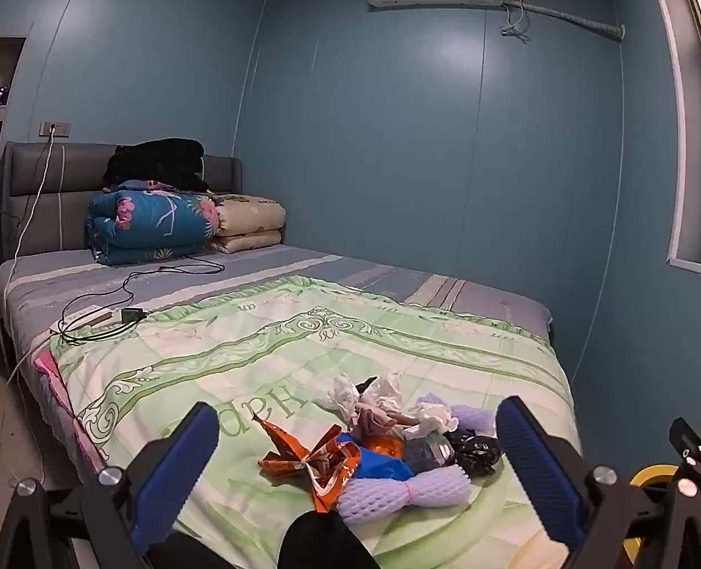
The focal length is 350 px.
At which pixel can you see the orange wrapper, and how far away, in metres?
(311, 464), 0.321 metres

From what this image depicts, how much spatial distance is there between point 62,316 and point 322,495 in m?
0.88

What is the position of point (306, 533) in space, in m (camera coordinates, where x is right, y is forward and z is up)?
(-0.044, 0.267, -0.239)

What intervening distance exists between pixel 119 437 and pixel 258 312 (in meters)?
0.56

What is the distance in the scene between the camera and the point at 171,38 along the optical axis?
1.68 meters

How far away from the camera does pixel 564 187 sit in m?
1.55

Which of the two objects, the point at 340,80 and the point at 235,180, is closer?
the point at 340,80

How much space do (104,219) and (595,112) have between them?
2604 mm

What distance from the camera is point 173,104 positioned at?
6.329 ft

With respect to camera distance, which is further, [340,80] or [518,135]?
[340,80]

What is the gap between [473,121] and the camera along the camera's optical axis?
5.661 ft

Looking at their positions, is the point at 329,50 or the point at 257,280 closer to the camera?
the point at 257,280

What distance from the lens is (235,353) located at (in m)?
0.66

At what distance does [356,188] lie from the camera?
83.79 inches

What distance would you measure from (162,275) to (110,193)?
56.7 centimetres

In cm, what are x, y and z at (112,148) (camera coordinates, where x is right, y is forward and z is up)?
(-140.7, 156.8, 83.1)

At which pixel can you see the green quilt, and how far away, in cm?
(244, 352), 67.4 cm

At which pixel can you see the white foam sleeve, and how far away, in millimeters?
(407, 492), 297 millimeters

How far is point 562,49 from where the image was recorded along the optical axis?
1372 millimetres

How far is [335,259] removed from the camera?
2.07 meters
